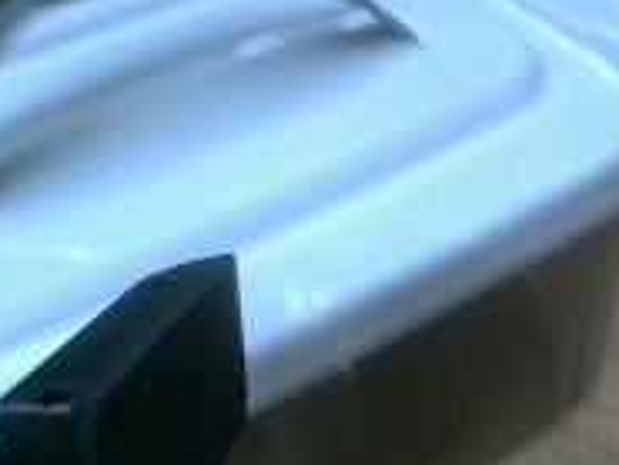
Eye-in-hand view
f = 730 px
Tell me the distance between the camera and the surface at x=212, y=71.
1) 22.3 cm
2) 68.4 cm
3) 39.0 cm
4) 119.7 cm
1) 22.3 cm
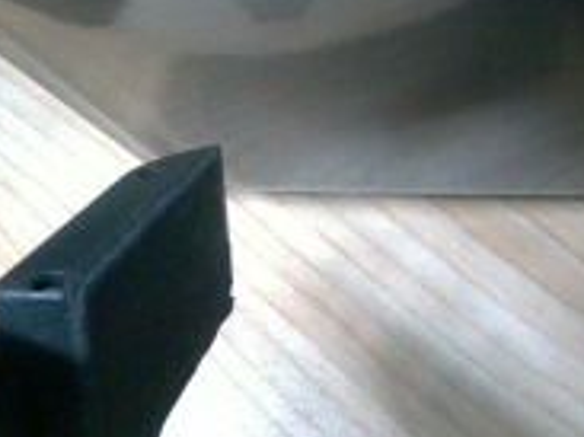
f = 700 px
Tell me the distance between the camera and the surface at x=438, y=71.
1) 8.5 cm
2) 15.9 cm
1) 8.5 cm
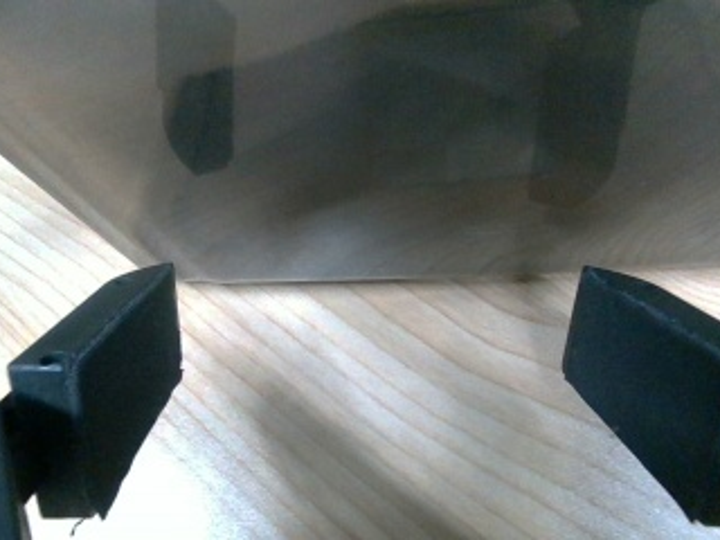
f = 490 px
Tell me the distance between the camera and the surface at x=439, y=203.
1) 8.6 cm
2) 4.3 cm
3) 1.1 cm
4) 2.2 cm
1) 8.6 cm
